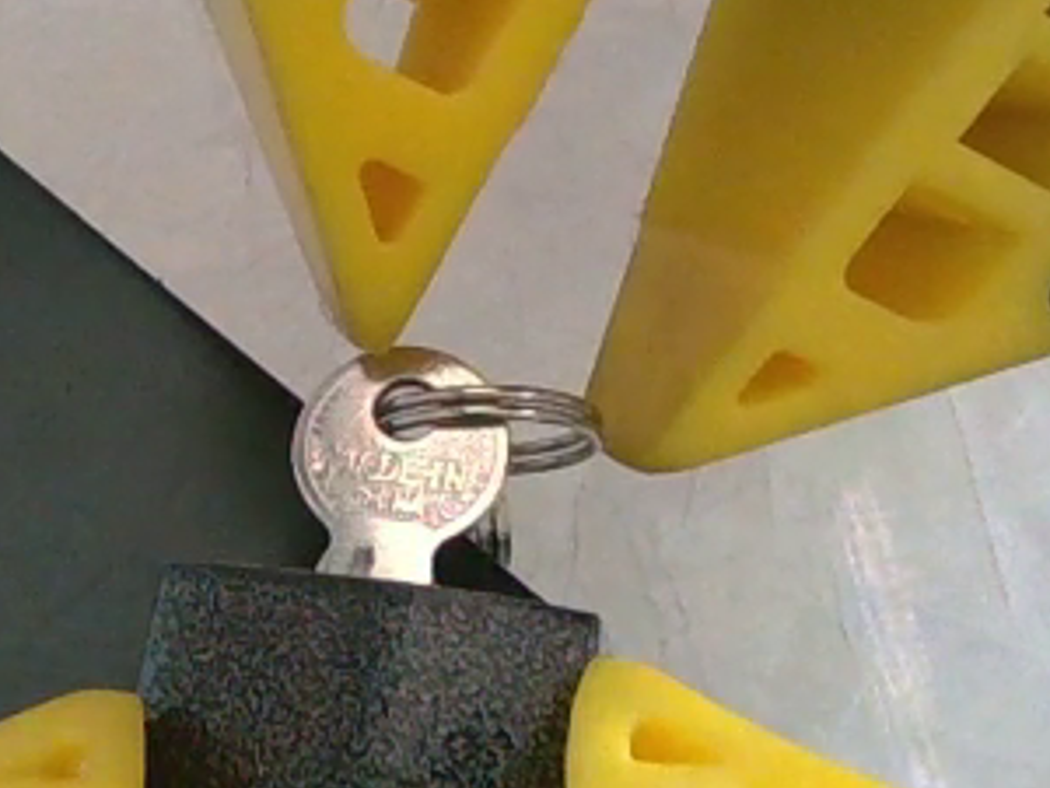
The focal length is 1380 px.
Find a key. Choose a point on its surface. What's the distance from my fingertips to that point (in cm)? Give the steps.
Where the fingertips would meet: at (352, 766), depth ≈ 9.3 cm
Key: at (386, 495), depth ≈ 10.0 cm
Forward = object depth - fingertip depth = 10.0 - 9.3 = 0.7 cm
Right of the fingertips ≈ 0.3 cm
Down from the fingertips ≈ -1.7 cm
Total distance = sqrt(forward^2 + right^2 + down^2) = sqrt(0.7^2 + 0.3^2 + (-1.7)^2) = 1.9 cm
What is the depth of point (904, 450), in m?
0.318
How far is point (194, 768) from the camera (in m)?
0.087
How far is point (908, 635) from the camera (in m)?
0.294
